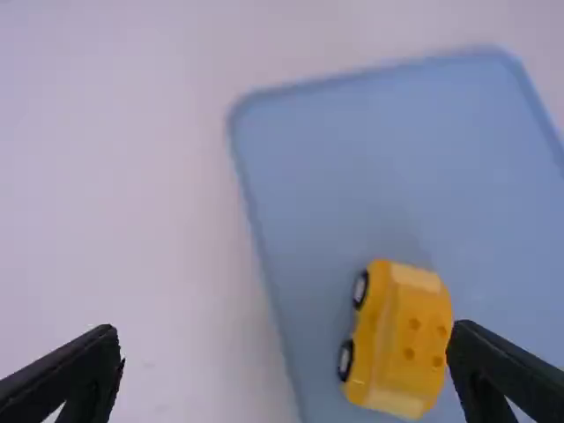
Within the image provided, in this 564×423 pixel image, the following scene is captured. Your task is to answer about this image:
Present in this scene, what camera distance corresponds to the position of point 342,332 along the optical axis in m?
0.248

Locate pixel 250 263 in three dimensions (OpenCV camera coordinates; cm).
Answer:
(-2.4, 3.6, 25.9)

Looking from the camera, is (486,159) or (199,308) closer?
(199,308)

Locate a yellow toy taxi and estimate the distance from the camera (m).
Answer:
(405, 338), 0.193 m

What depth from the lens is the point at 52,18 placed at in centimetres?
30.2

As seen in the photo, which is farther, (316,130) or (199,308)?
(316,130)

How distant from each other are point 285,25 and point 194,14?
83 millimetres

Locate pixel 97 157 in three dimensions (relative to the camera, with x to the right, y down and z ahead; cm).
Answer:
(-14.8, -4.6, 27.3)

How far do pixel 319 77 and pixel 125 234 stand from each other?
0.672 ft

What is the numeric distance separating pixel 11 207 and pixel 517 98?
429mm

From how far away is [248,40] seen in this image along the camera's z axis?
1.006ft

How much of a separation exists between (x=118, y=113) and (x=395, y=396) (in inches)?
11.30

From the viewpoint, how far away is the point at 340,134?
0.285 m

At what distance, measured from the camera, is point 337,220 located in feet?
0.876

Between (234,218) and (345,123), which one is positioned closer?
(234,218)

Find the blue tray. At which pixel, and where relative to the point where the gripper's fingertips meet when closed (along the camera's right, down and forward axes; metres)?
(335,159), offset (0.041, -0.080, 0.185)

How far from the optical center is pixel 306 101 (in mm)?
291

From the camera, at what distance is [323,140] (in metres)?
0.283

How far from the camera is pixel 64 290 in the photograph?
0.810ft
